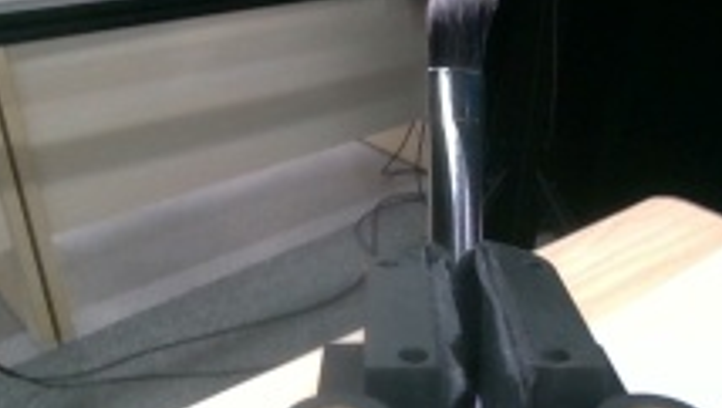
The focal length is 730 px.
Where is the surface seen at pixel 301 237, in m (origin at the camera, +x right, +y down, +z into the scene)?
(-0.151, 0.091, 1.906)

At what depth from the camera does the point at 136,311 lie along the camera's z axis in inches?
63.45

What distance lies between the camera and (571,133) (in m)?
1.482

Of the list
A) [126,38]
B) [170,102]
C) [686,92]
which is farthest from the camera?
[170,102]

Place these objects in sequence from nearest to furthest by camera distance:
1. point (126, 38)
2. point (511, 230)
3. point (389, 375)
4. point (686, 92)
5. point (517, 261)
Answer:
point (389, 375), point (517, 261), point (686, 92), point (126, 38), point (511, 230)

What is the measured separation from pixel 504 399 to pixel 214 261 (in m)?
1.741

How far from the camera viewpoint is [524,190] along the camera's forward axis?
5.096 ft

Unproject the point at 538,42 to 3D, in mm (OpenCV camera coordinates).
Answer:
(339, -307, 1413)

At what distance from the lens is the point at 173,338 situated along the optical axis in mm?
1535

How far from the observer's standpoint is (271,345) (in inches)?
59.84

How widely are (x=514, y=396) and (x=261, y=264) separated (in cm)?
174.3

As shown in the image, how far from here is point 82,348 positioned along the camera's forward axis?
1499mm

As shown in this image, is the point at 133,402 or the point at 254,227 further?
the point at 254,227

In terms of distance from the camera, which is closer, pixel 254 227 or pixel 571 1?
pixel 571 1

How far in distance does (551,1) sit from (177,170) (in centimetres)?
80.2

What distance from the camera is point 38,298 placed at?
1.410m

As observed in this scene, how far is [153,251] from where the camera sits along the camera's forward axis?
1722mm

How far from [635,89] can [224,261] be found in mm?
1010

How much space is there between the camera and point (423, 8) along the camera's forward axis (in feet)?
5.893

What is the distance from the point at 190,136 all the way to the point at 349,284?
508mm

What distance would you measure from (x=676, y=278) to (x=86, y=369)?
4.096 feet

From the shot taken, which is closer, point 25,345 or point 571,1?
point 571,1

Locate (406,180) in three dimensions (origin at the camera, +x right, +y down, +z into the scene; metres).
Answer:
(0.135, -0.065, 2.146)
